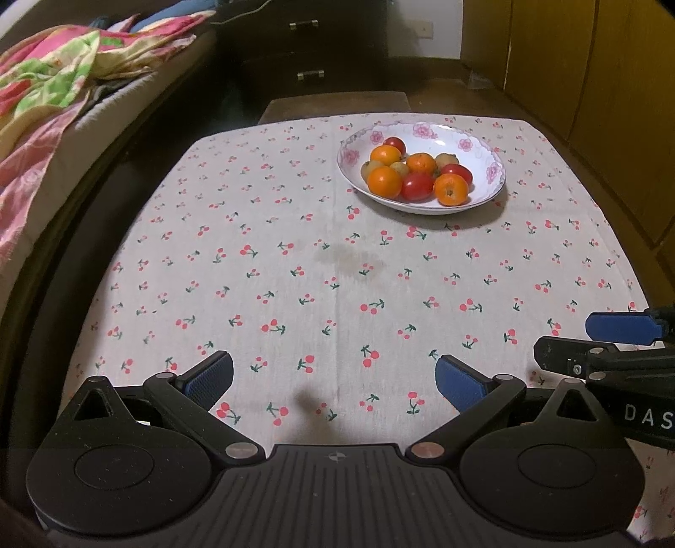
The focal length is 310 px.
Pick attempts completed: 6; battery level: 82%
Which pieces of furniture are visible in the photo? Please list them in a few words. Bed, table, drawers and wooden cupboard
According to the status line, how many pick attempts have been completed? 6 pick attempts
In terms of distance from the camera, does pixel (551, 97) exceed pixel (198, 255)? yes
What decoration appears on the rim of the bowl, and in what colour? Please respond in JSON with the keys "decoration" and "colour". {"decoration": "flowers", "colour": "pink"}
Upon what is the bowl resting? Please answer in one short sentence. The bowl is resting on a white cloth printed with red cherries.
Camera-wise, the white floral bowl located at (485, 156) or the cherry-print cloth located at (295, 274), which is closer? cherry-print cloth
